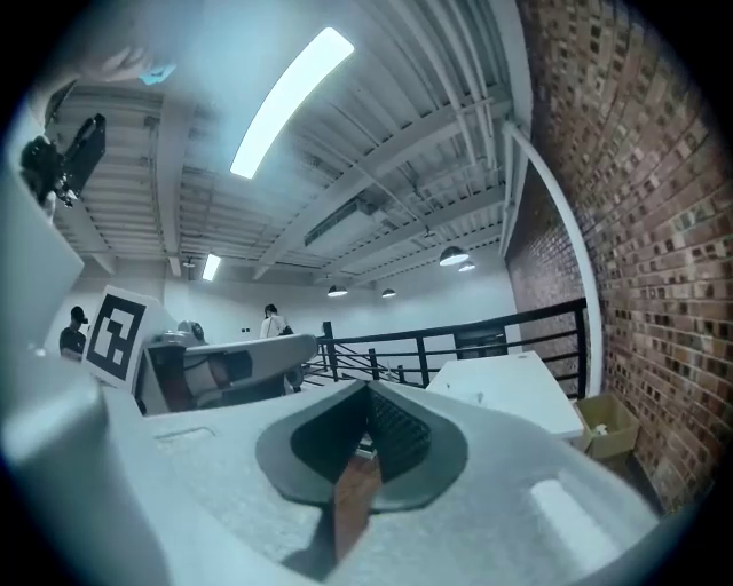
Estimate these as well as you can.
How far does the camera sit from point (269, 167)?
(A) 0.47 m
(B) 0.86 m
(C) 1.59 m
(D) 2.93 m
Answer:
C
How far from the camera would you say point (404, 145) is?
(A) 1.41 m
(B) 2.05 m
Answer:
A
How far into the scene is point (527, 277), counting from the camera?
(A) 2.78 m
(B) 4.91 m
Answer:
A
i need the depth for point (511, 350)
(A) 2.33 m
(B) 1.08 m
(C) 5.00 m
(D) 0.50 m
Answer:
C
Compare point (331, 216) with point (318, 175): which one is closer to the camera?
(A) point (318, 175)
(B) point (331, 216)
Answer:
A
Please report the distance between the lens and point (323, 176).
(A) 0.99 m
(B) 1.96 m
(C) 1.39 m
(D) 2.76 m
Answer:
B
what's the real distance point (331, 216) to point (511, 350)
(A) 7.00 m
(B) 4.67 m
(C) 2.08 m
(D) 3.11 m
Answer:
A
